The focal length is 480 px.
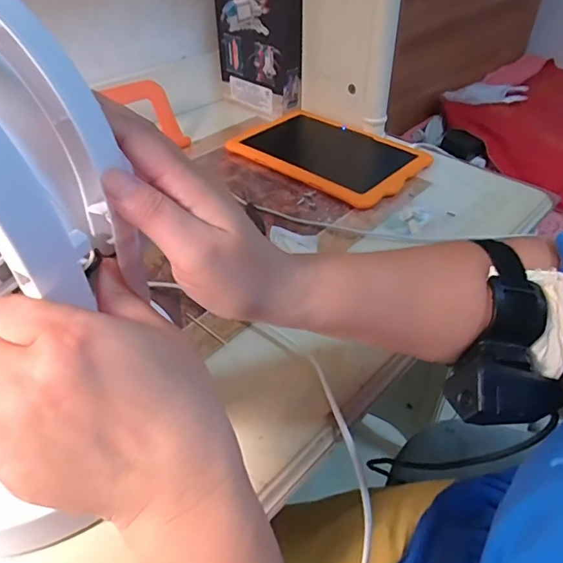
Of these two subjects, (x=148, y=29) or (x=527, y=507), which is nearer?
(x=527, y=507)

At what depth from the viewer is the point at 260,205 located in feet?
1.97

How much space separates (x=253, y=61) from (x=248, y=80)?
39mm

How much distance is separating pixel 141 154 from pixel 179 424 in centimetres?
12.3

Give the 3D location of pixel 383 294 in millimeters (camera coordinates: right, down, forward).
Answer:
(58, 7, 267)

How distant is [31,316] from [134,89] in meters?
0.59

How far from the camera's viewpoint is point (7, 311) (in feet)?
0.66

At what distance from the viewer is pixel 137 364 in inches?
7.77

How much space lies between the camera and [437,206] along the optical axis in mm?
599

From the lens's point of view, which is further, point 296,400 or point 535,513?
point 296,400

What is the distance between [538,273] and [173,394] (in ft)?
0.75

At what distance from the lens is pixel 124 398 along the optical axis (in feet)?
0.63

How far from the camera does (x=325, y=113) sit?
31.33 inches

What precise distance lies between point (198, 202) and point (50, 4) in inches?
23.20

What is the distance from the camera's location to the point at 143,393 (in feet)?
0.64

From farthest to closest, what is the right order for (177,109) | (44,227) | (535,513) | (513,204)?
(177,109), (513,204), (535,513), (44,227)

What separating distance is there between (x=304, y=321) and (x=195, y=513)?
0.10 m

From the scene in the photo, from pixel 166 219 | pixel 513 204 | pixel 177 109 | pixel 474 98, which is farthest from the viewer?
pixel 474 98

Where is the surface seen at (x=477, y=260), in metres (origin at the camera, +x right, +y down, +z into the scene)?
(0.123, -0.013, 0.293)

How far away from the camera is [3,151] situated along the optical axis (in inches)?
7.03

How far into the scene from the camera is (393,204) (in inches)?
23.54

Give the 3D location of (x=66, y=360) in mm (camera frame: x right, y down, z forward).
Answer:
(-82, 30, 188)
